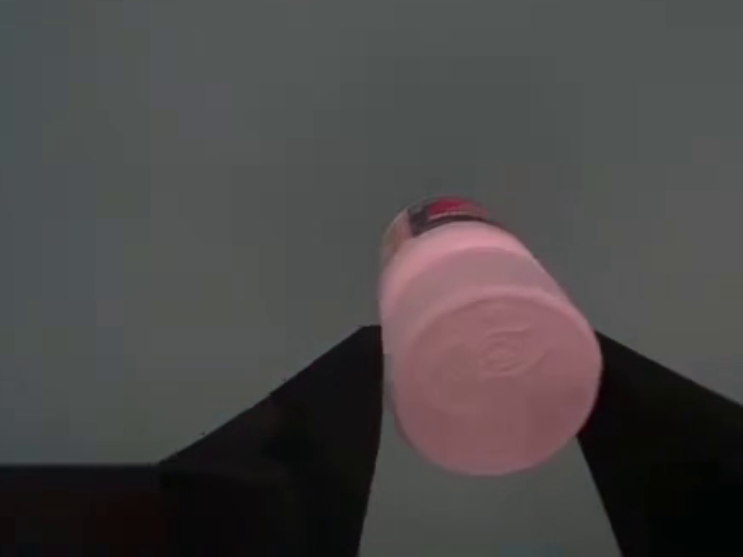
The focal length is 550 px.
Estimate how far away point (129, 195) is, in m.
0.13
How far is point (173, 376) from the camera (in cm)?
14.3
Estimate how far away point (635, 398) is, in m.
0.08
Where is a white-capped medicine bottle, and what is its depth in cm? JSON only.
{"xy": [489, 369], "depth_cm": 8.6}
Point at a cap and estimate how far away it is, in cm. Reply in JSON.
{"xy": [557, 314], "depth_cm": 8.3}
